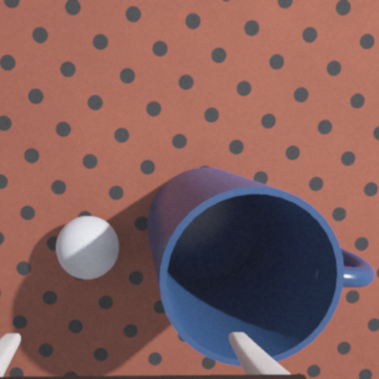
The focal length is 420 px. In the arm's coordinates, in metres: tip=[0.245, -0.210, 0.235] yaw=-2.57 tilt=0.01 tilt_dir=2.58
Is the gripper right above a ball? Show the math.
Ball: at (87, 247)
Spot straight below the gripper: (125, 237)
Gap right in the picture ≈ -0.022 m
Gap up in the picture ≈ 0.002 m
Picture right, in the arm's axes = (cos(yaw), sin(yaw)) = (cos(-2.57), sin(-2.57)) = (-0.841, -0.541)
Picture up, in the arm's axes = (-sin(yaw), cos(yaw)) = (0.541, -0.841)
Move = gap right × picture right + gap up × picture up = -0.022 × (-0.841, -0.541) + 0.002 × (0.541, -0.841) = (0.020, 0.010) m
Target = tip + move = (0.245, -0.210) + (0.020, 0.010) = (0.265, -0.200) m
Distance to move = √(0.020² + 0.010²) = 0.022 m
Lined up (within 0.02 m)? 0.022 ≥ 0.02, so no
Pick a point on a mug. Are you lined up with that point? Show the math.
Mug: at (245, 263)
Spot straight below the gripper: (125, 237)
Gap right in the picture ≈ 0.082 m
Gap up in the picture ≈ -0.017 m
Picture right, in the arm's axes = (cos(yaw), sin(yaw)) = (cos(-2.57), sin(-2.57)) = (-0.841, -0.541)
Picture up, in the arm's axes = (-sin(yaw), cos(yaw)) = (0.541, -0.841)
Move = gap right × picture right + gap up × picture up = 0.082 × (-0.841, -0.541) + (-0.017) × (0.541, -0.841) = (-0.078, -0.030) m
Target = tip + move = (0.245, -0.210) + (-0.078, -0.030) = (0.167, -0.240) m
Distance to move = √((-0.078)² + (-0.030)²) = 0.084 m
Lined up (within 0.02 m)? 0.084 ≥ 0.02, so no
